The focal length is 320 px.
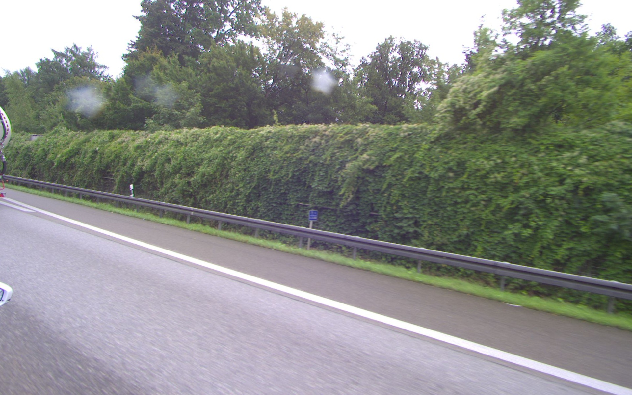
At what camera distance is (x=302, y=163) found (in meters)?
12.8

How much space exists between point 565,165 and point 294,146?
8.77 meters

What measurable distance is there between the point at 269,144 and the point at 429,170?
6.82 metres

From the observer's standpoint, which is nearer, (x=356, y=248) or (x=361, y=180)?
(x=356, y=248)

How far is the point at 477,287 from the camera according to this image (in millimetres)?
7991

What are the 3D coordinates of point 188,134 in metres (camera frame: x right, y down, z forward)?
(-6.61, -3.55, 16.63)

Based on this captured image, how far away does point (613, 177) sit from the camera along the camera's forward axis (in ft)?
26.2

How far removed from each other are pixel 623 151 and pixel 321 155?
859 centimetres

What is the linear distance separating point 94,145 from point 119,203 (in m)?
4.14

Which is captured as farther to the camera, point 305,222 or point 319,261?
point 305,222

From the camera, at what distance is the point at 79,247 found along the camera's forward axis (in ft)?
22.3

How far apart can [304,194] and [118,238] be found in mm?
6559

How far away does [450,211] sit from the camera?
993 centimetres

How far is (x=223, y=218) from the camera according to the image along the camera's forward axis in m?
12.5

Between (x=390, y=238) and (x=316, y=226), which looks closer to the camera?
(x=390, y=238)

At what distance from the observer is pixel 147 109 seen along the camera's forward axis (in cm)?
2257

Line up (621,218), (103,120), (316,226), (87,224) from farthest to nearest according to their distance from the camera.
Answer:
(103,120), (316,226), (87,224), (621,218)

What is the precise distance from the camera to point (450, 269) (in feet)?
33.5

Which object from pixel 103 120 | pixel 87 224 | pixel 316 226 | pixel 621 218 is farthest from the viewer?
pixel 103 120

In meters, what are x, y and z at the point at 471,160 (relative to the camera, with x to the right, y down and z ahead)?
(4.56, -1.30, 9.60)

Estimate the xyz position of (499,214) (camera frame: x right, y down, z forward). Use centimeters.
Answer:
(519, 21, 923)

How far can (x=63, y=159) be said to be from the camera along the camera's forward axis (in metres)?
22.3

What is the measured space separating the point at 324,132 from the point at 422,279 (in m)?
6.81
